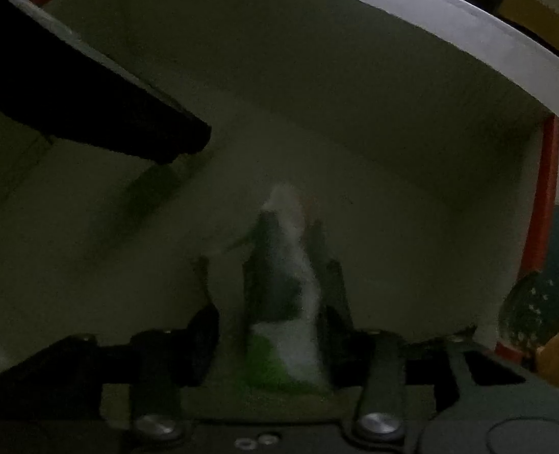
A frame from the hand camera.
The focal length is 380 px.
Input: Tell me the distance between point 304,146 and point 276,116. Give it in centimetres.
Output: 3.0 cm
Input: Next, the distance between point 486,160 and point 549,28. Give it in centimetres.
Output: 171.8 cm
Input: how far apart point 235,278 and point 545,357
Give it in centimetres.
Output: 18.8 cm
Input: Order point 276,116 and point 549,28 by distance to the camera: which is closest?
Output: Point 276,116
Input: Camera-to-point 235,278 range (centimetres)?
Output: 13.0 cm
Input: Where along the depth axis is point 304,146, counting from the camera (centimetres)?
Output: 24.3 cm
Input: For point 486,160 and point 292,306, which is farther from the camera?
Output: Point 486,160
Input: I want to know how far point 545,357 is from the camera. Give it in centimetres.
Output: 17.4 cm
